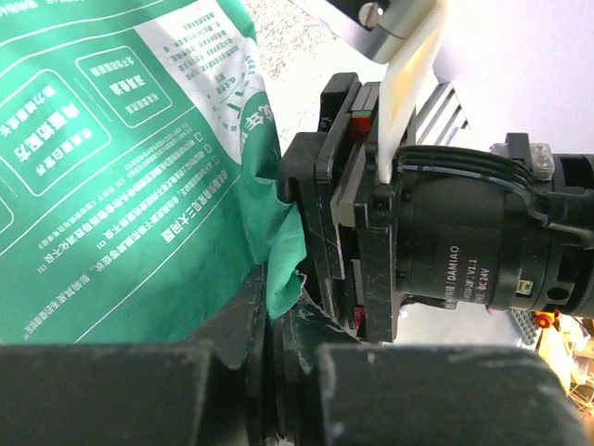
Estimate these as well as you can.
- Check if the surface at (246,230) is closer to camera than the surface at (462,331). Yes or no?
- yes
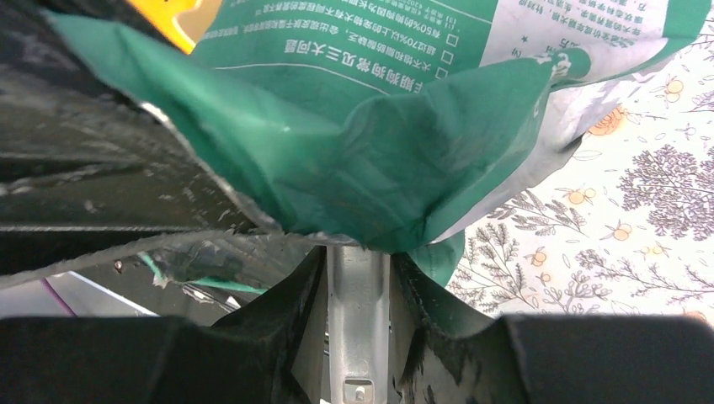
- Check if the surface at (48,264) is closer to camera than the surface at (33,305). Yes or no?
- yes
